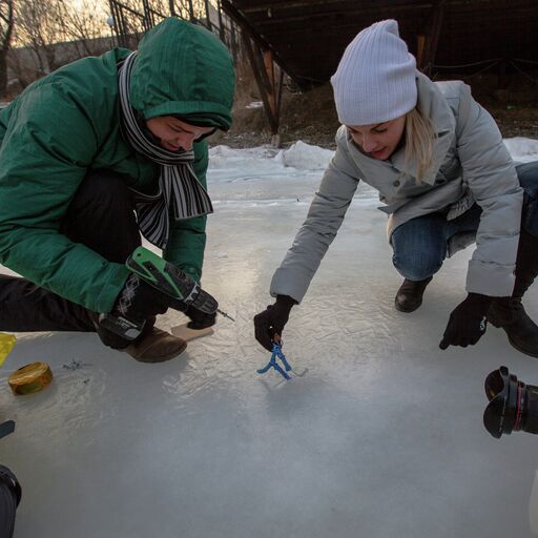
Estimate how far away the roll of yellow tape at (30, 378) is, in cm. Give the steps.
Edge pixels: (10, 388), (51, 369)
Real size ≈ 10.5 cm
Size in the image = √((51 − 10)² + (388 − 369)²) = 45 px
Focal length ≈ 440 px
Distance = focal length × real size ÷ size in the image = 440 × 10.5 ÷ 45 = 102.7 cm
